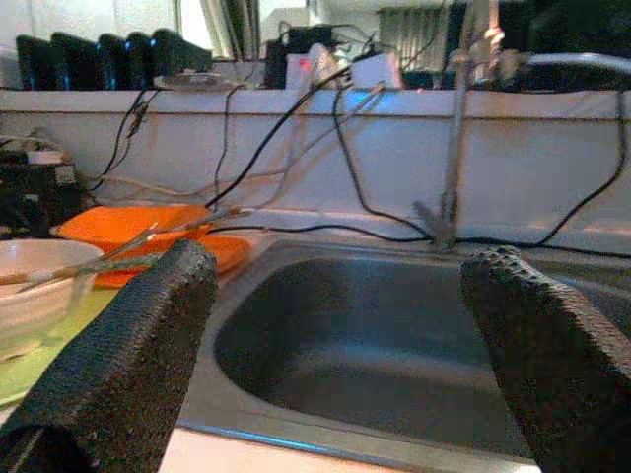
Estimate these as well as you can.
Q: Give me the direct distance from the point at (444, 224) to the point at (184, 216). Measure in centimeters. Format: JSON
A: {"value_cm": 36.4}
Q: How far back from the lens is the point at (184, 216)? Measure in centimeters. Format: JSON
A: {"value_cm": 56.7}
Q: Do you think the point at (258, 445) or the point at (361, 42) is closer to the camera? Format: JSON
A: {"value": "point at (258, 445)"}
Q: how far is it the point at (361, 42) to the point at (225, 400)
Measure in centimeters. Format: JSON
A: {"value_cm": 55.8}
